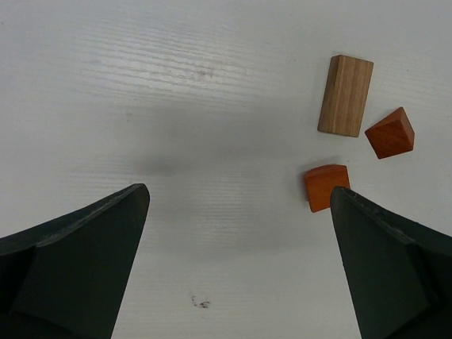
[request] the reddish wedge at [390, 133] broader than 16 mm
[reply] yes
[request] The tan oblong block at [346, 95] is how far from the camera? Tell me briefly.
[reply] 235 mm or so.
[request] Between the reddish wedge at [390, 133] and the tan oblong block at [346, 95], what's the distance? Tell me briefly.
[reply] Roughly 52 mm in a straight line.
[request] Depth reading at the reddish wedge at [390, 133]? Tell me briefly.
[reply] About 251 mm.
